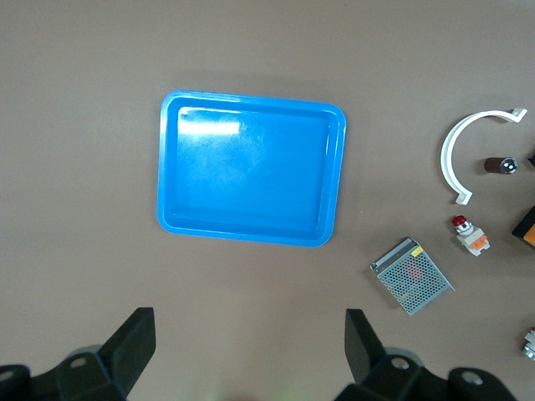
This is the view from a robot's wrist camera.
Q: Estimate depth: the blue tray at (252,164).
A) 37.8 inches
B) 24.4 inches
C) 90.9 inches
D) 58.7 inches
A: B
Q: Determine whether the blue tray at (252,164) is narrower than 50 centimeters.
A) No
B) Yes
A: B
